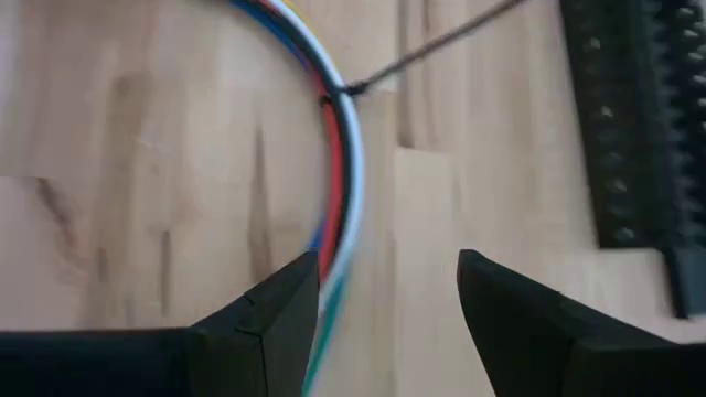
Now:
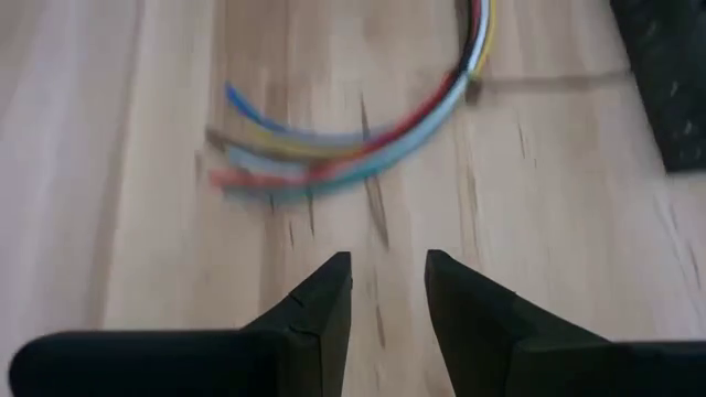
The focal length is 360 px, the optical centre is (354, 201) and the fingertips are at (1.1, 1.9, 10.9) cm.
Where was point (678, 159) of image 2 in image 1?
[614, 238]
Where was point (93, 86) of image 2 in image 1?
out of view
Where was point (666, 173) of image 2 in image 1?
[599, 248]
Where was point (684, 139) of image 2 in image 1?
[625, 217]
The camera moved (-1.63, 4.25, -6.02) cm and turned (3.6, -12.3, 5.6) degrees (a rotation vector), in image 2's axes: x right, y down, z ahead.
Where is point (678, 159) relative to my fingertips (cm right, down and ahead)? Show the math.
Match in image 1: (614, 238)
Lens distortion: small
Without the rotation = (614, 238) rotated by (-3.6, 12.3, -5.6) degrees = (763, 236)
Parallax in x = 763 - 678 = 85 px
Pixels from centre = 763 - 354 = 409 px
Depth = (focal length · move right - pixels from centre · move ahead) / parallax = (360 · (-1.63) - 409 · (-6.02)) / 85 = (-586.8 - (-2462.18)) / 85 = 1875.38 / 85 = 22.1 cm
Right of the camera ≈ 20.3 cm
Down from the camera ≈ -2.6 cm
Offset = (right, down, depth) - fingertips = (20.3, -2.6, 22.1) - (1.1, 1.9, 10.9) = (19.2, -4.5, 11.2) cm
Would the fingertips close on that exact spot? no
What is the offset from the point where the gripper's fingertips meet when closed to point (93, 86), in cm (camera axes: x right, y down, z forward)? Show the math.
Match in image 1: out of view, so can't triangulate
Depth by eye ≈ 23.7 cm
Right of the camera ≈ -17.4 cm
Down from the camera ≈ -7.7 cm
Offset = (right, down, depth) - fingertips = (-17.4, -7.7, 23.7) - (1.1, 1.9, 10.9) = (-18.5, -9.6, 12.8) cm
Would the fingertips close on that exact spot? no
